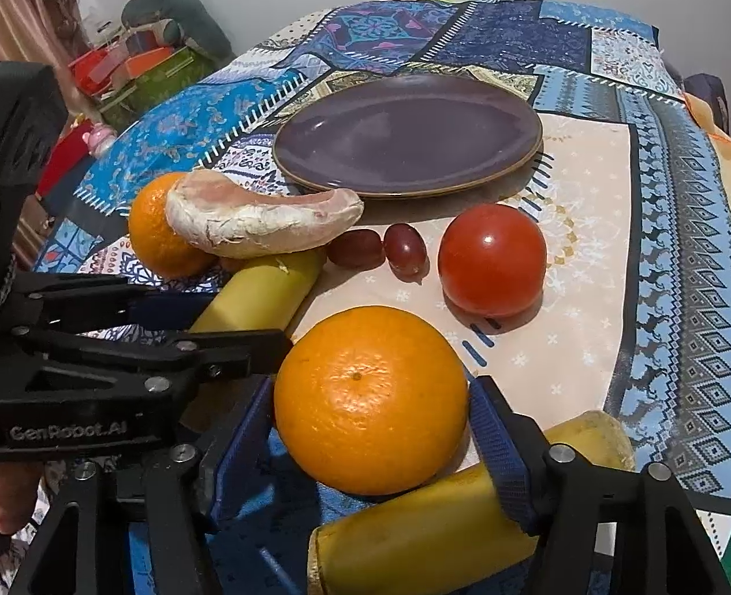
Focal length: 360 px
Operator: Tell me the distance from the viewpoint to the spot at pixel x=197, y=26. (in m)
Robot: It's 1.075 meters away.
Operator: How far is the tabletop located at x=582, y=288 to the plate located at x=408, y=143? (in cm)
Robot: Just about 15.3 centimeters.
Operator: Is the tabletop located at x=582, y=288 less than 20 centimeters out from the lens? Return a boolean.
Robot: true
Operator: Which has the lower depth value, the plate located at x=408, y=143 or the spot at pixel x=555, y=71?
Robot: The plate located at x=408, y=143 is closer to the camera.
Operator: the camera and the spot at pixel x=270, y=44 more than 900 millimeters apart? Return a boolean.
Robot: false
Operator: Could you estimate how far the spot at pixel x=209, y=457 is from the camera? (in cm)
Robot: The spot at pixel x=209, y=457 sits about 7.2 centimeters away.
